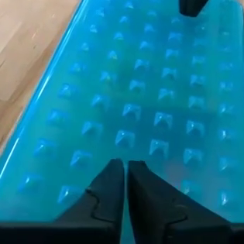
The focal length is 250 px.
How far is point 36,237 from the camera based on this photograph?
1.31 inches

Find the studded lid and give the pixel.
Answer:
(142, 135)

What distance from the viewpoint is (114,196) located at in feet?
0.232

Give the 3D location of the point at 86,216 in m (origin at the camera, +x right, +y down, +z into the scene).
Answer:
(-0.009, 0.023, 0.059)

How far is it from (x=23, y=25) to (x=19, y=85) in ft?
0.222

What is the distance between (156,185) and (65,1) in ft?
0.739

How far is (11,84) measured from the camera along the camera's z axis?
0.602 feet

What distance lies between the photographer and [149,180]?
0.271 feet

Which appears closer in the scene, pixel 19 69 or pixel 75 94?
pixel 75 94

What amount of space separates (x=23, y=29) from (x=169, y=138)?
0.166 meters

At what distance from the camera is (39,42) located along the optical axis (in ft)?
0.691

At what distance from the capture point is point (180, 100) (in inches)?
5.62

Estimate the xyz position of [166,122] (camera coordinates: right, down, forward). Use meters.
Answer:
(0.023, 0.000, 0.134)

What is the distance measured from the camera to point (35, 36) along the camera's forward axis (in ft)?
0.700

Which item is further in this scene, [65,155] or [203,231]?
[65,155]

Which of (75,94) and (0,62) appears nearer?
(75,94)

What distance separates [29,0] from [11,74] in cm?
9.3

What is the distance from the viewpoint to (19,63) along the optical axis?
7.69 inches
